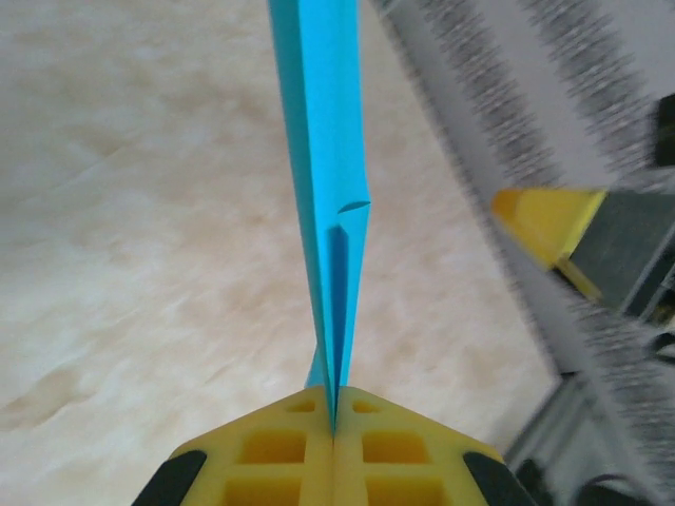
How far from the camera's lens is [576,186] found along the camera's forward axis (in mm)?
602

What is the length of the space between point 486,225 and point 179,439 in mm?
539

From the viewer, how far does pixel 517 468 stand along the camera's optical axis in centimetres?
50.9

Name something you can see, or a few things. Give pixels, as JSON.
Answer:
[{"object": "paper", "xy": [322, 158]}]

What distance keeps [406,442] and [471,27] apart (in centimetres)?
73.7

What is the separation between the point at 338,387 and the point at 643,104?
64.2 cm

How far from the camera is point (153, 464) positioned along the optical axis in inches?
11.26

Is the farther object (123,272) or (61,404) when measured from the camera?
(123,272)

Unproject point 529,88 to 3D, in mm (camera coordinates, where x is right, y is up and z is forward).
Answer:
(299, 253, 616)

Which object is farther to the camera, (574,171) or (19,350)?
(574,171)

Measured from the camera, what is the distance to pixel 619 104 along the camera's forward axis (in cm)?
54.3

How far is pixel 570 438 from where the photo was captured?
0.598 meters

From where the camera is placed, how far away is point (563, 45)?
0.573m

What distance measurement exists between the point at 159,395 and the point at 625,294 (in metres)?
0.296

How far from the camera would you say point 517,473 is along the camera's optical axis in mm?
502

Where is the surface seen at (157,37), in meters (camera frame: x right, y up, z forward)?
(-0.170, 0.216, 0.404)

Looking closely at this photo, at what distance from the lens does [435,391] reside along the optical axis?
18.53 inches
